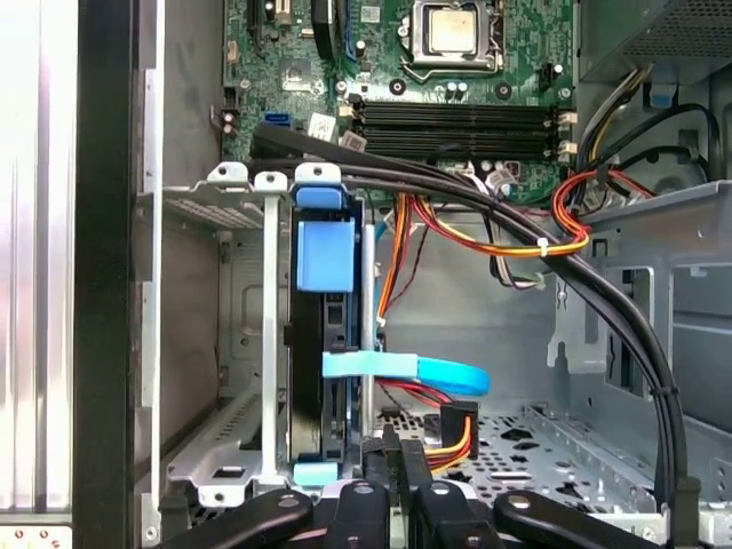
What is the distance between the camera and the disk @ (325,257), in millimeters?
172 mm.

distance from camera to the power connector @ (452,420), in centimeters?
18.8 cm.

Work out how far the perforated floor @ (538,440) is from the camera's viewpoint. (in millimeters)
274 mm.

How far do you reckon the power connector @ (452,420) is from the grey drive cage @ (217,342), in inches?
7.5 in.

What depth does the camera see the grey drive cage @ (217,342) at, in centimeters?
31.6 cm.

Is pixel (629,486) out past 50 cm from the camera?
No.

